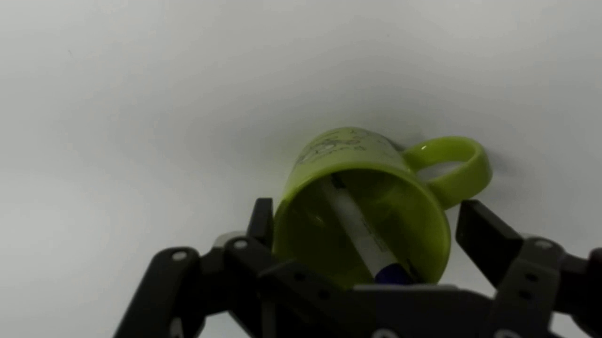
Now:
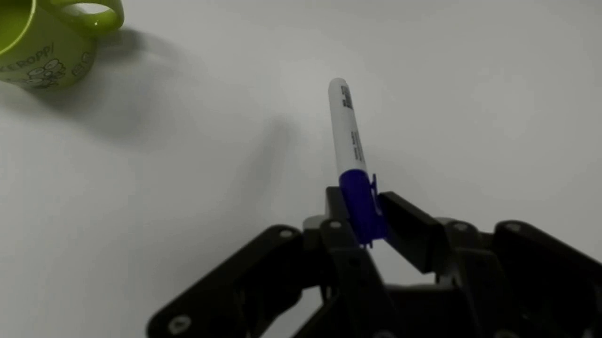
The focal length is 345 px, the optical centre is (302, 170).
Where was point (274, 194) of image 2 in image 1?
hidden
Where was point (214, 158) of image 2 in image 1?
hidden
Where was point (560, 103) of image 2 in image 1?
out of view
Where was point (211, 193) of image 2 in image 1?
hidden
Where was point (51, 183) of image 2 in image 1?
hidden
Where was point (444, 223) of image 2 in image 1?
on the gripper
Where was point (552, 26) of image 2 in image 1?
out of view
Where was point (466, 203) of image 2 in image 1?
out of view
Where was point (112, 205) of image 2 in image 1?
hidden
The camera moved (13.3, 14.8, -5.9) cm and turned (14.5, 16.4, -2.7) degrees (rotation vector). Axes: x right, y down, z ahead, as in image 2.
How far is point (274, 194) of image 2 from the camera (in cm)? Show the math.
Same point in image 1: hidden, so can't triangulate
Depth ≈ 33.3 cm
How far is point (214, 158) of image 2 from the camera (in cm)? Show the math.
Same point in image 1: hidden, so can't triangulate
Depth ≈ 32.1 cm
